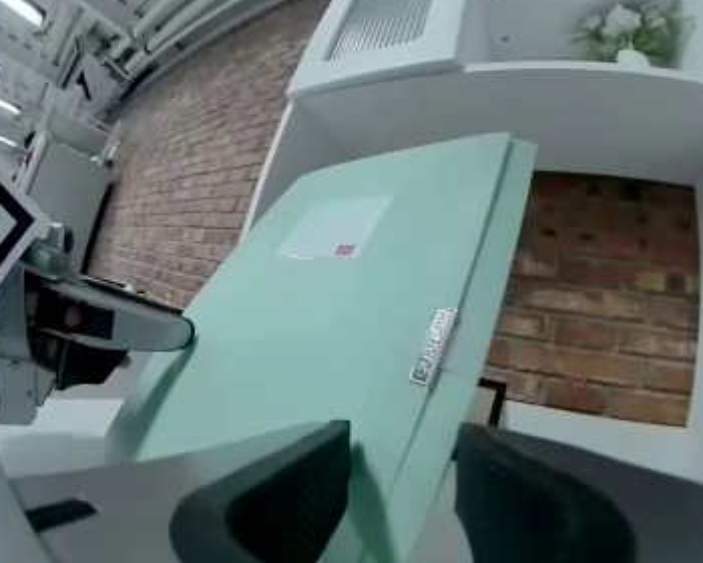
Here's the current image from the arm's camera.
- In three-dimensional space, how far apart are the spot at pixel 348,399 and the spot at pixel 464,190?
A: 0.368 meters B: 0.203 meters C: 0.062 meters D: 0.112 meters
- D: 0.112 meters
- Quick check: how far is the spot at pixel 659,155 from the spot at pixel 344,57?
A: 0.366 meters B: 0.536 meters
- B: 0.536 meters
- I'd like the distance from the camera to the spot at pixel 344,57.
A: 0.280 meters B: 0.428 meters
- B: 0.428 meters
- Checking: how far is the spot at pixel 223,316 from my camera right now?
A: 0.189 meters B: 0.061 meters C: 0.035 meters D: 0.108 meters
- A: 0.189 meters
